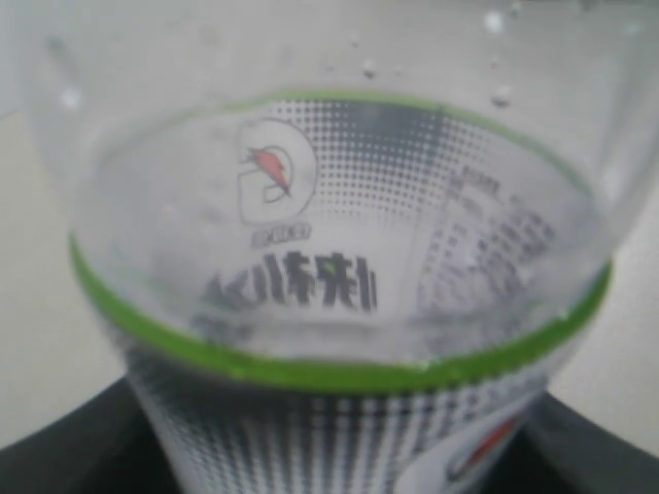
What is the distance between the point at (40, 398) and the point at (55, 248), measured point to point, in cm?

10.1cm

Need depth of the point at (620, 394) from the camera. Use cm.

18.8cm

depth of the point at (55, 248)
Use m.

0.283m

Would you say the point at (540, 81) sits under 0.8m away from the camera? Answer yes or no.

yes

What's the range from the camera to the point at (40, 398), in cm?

20.7cm

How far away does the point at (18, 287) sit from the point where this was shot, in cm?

26.0cm

